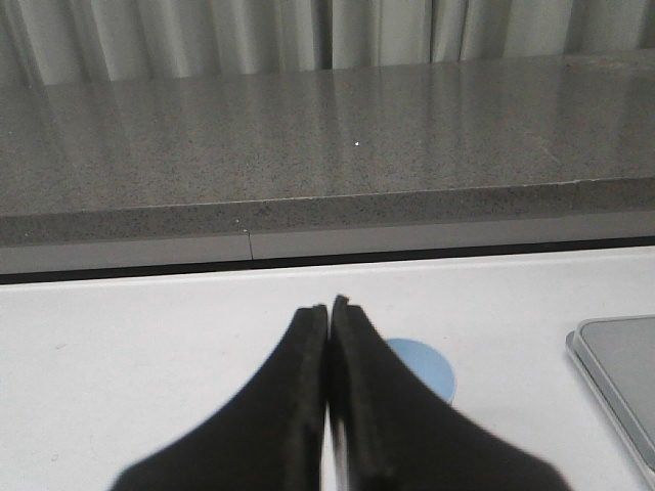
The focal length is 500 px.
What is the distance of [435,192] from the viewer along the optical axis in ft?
1.837

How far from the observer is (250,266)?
0.621 m

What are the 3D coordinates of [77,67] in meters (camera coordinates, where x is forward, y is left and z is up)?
(1.136, 0.563, 0.350)

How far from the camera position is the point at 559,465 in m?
0.377

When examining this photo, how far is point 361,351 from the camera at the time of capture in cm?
9.6

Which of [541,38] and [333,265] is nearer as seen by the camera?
[333,265]

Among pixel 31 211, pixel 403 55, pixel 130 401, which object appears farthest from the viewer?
pixel 403 55

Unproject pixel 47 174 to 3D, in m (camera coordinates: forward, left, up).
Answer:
(0.671, 0.372, 0.064)

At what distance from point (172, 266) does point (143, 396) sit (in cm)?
19.6

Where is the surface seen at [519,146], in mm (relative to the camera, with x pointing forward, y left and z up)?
(650, -246, 98)

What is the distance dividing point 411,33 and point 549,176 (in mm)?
609

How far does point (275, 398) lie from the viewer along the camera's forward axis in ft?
0.257

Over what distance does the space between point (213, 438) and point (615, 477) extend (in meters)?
0.405

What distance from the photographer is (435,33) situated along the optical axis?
3.529 feet

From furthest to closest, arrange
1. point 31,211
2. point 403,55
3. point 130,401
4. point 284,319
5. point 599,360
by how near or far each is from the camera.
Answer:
point 403,55, point 31,211, point 284,319, point 130,401, point 599,360

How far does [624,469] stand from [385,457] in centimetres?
40.3

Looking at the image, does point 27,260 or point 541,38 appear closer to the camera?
point 27,260

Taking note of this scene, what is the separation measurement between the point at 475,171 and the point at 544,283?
149 mm

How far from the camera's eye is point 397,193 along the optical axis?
561 mm

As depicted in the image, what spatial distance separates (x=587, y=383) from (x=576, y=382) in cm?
2.0

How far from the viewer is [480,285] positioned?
0.561 m

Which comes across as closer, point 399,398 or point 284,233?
point 399,398

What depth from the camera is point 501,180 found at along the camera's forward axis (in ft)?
1.864
